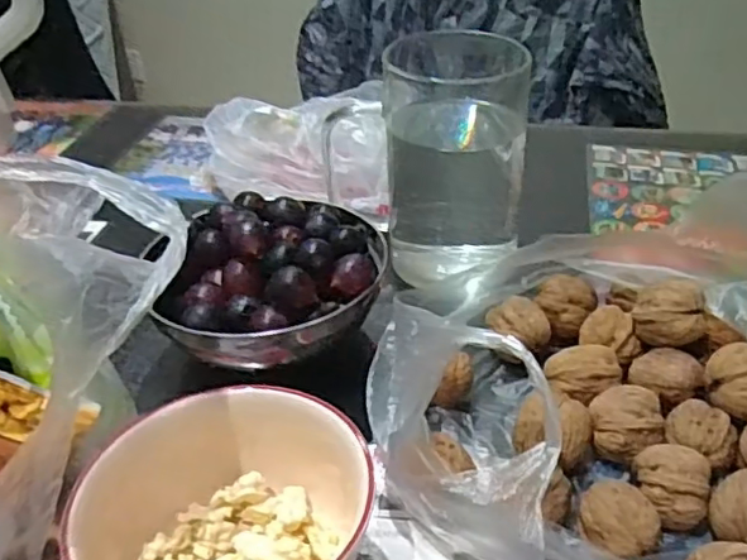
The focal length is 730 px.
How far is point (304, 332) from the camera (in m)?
0.405
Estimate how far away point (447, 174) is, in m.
0.435
